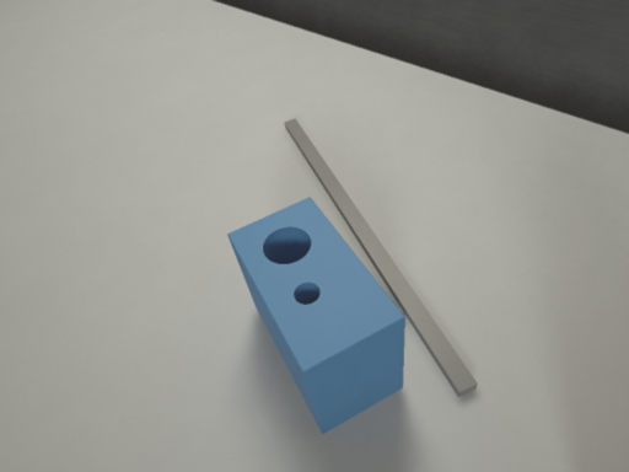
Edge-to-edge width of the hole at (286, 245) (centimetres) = 2.6 cm
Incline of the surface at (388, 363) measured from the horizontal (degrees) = 90°
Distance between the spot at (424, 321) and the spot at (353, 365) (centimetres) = 8.3 cm
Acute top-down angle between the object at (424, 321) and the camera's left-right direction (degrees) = 68°
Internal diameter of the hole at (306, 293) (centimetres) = 1.3 cm
